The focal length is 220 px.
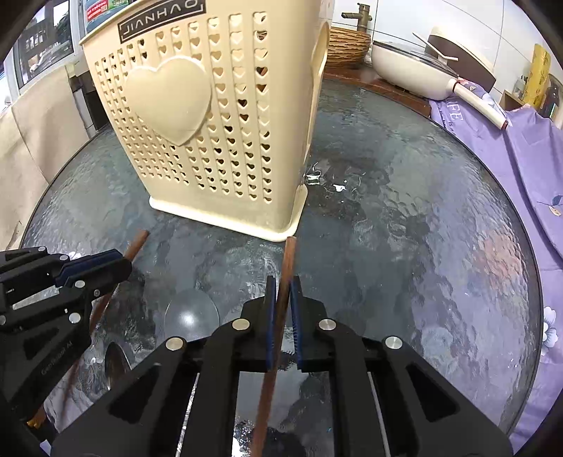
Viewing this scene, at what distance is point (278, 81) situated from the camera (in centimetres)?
6.6

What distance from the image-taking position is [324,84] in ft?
1.312

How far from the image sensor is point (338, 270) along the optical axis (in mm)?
142

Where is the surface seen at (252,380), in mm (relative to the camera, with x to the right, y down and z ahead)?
(-16, 86, 98)

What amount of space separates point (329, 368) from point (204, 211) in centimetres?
13.4

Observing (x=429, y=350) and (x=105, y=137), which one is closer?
(x=429, y=350)

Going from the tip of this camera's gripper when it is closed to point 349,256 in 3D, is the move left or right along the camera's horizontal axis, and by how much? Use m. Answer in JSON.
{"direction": "right", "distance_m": 0.048}

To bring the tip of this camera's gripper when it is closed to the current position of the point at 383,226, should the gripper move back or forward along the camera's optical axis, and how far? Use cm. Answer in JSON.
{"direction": "forward", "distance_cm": 3.6}

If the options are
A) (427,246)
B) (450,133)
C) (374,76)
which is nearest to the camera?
(427,246)

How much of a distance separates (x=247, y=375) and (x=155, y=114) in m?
0.150

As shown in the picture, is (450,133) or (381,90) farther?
(381,90)

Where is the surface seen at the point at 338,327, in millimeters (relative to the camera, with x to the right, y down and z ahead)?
(21, 38, 73)

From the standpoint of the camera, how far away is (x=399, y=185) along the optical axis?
0.649ft

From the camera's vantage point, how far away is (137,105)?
0.084 metres

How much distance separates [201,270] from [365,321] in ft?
0.368

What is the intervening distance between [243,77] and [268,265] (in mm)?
111

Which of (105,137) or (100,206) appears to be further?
(105,137)

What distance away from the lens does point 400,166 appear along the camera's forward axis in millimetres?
218

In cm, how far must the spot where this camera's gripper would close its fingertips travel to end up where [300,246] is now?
3.4

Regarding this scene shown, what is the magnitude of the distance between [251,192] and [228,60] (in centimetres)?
7.4

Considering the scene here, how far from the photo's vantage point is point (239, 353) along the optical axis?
0.063 meters

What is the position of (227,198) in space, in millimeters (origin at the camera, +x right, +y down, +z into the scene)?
(-34, -18, 134)

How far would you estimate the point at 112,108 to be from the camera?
8.7cm

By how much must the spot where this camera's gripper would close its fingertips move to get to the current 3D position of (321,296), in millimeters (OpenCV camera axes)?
(24, 7, 1)

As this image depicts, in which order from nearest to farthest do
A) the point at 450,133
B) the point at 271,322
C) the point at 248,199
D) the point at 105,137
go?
1. the point at 271,322
2. the point at 248,199
3. the point at 105,137
4. the point at 450,133

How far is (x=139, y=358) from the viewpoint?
0.097m

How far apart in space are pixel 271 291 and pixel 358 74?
2.208 feet
